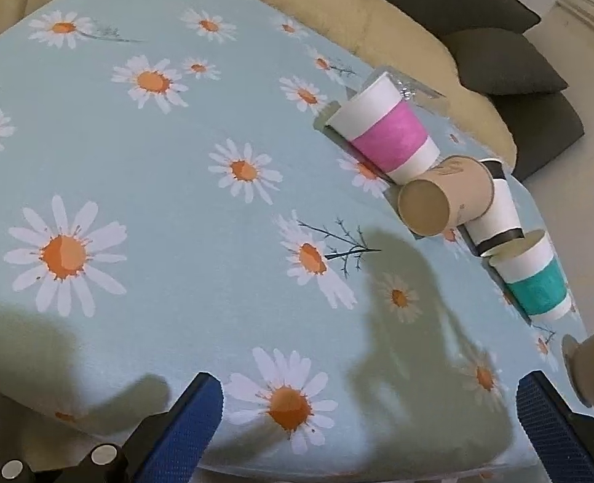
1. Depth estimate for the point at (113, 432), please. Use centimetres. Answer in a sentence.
The camera sees the point at (113, 432) at a depth of 14.1 centimeters.
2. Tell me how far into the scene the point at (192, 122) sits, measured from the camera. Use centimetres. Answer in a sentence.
The camera's distance to the point at (192, 122) comes out to 25.3 centimeters.
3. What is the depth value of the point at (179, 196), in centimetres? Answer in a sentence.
The point at (179, 196) lies at roughly 21.5 centimeters from the camera.
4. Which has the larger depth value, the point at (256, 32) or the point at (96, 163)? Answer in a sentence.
Depth comparison of the point at (256, 32) and the point at (96, 163): the farther is the point at (256, 32).
